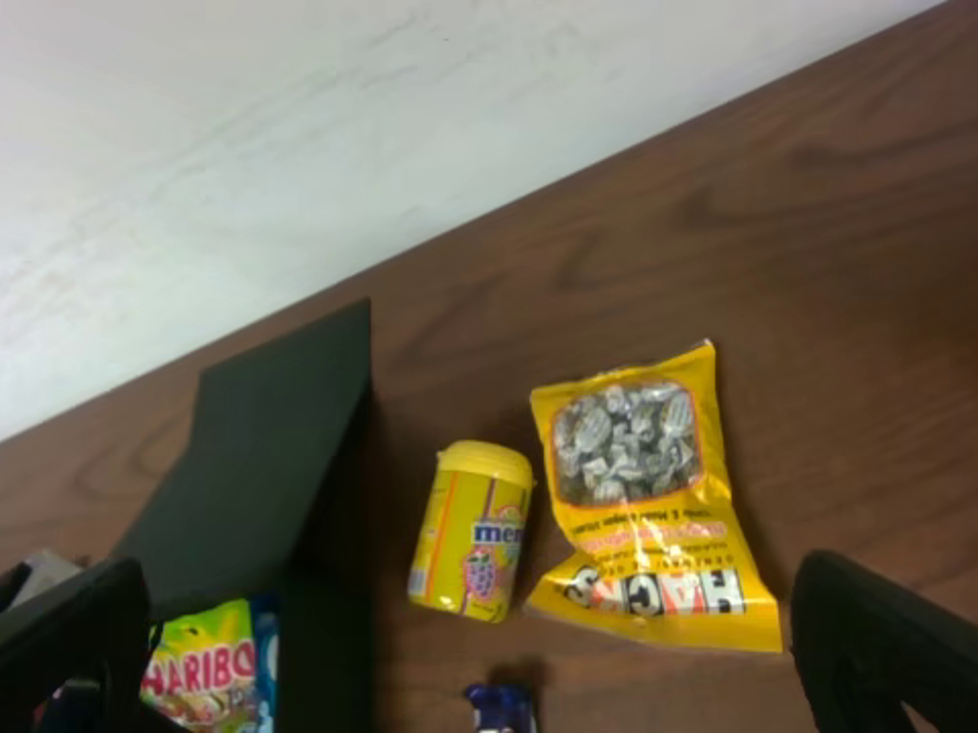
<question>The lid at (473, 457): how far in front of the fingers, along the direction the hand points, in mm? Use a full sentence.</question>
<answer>Only counting the approach direction, the lid at (473, 457) is forward of the fingertip plane by 244 mm.</answer>
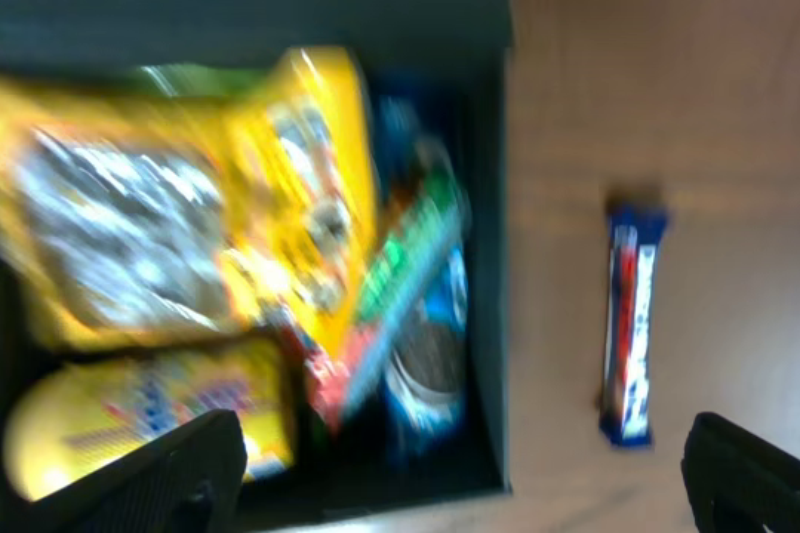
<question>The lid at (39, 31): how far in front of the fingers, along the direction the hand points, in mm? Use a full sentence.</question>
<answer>Only counting the approach direction, the lid at (39, 31) is forward of the fingertip plane by 84 mm.</answer>
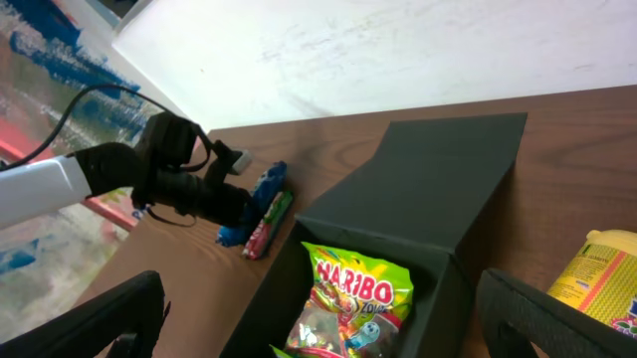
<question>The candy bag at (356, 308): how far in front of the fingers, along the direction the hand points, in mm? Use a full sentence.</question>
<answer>Only counting the approach direction, the candy bag at (356, 308) is forward of the fingertip plane by 186 mm.</answer>
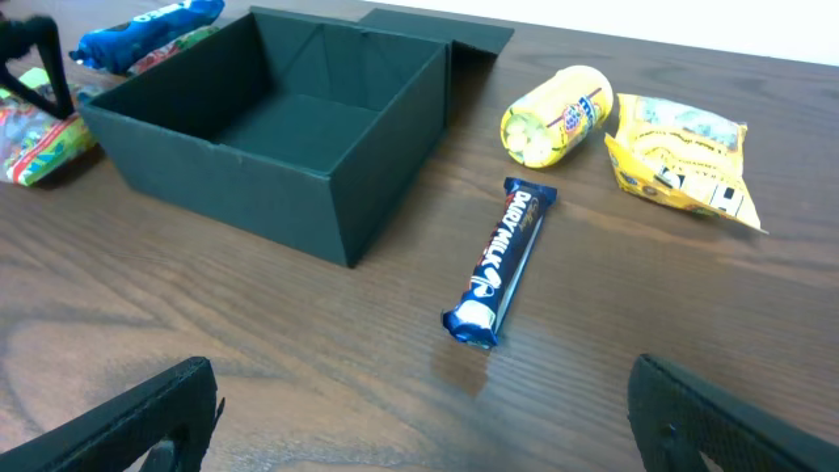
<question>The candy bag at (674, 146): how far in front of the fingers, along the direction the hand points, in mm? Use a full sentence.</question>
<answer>Only counting the approach direction, the candy bag at (674, 146) is forward of the fingertip plane by 231 mm.</answer>
